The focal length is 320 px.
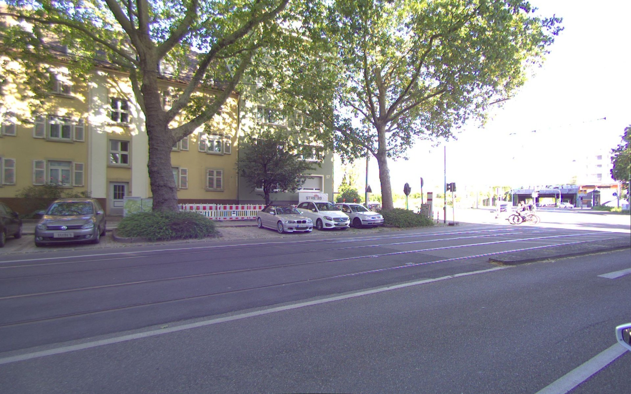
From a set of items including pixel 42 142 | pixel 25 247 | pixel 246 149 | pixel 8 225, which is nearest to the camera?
pixel 25 247

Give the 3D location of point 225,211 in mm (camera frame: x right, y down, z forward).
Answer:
(-6080, 772, 21200)

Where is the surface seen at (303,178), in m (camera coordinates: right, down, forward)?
(-1.22, -1.67, 26.91)

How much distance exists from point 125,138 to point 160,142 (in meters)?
12.0

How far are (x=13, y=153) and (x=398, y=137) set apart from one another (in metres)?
26.7

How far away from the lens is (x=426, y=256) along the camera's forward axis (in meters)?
8.22

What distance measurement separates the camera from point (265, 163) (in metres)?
24.7

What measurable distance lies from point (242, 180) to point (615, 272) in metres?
24.8

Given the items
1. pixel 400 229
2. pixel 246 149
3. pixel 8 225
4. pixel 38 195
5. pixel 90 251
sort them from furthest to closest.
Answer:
pixel 246 149 → pixel 38 195 → pixel 400 229 → pixel 8 225 → pixel 90 251

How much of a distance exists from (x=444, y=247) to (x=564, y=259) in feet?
9.58

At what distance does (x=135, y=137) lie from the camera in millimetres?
23714

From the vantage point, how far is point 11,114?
20106mm

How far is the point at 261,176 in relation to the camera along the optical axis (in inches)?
978

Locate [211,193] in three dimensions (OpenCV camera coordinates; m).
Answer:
(-8.87, -0.45, 26.88)

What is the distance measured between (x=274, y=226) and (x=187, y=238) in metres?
4.73

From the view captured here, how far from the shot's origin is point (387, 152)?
26.7 metres

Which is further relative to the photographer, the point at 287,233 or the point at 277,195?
the point at 277,195

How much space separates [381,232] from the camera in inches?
585

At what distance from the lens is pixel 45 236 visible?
1050cm

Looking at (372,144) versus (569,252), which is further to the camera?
(372,144)

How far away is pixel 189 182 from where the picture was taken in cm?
2596

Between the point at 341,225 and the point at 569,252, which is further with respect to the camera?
the point at 341,225

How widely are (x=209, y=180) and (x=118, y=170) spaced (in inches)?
252
